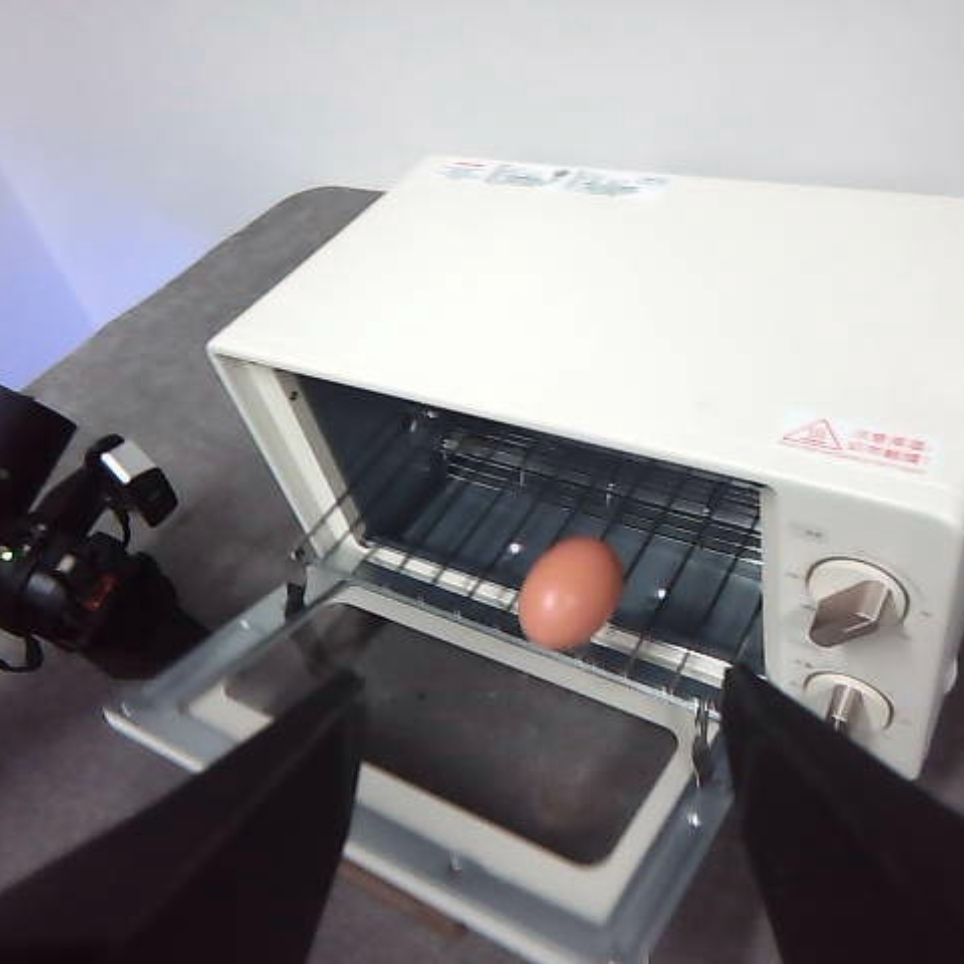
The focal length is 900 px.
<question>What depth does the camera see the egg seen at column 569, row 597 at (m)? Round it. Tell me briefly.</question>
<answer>In camera coordinates, the egg seen at column 569, row 597 has a depth of 0.41 meters.</answer>
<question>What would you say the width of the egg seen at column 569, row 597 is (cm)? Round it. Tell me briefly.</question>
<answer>In reality, the egg seen at column 569, row 597 is 4 centimeters wide.</answer>
